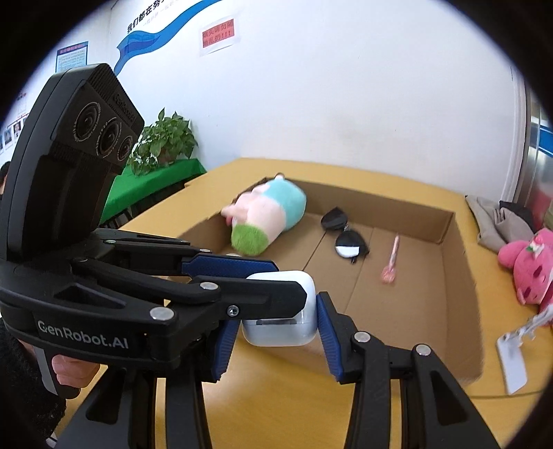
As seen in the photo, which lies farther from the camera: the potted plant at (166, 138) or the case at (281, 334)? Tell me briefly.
Farther: the potted plant
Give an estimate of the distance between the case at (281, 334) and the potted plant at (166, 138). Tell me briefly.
~125.6 cm
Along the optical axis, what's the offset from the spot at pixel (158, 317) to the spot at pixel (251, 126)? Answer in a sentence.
Depth difference is 88.5 cm.
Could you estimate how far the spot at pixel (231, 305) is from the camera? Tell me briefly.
Somewhere near 7.6 cm.
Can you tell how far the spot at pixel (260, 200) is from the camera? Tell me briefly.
Estimated at 36.4 cm.
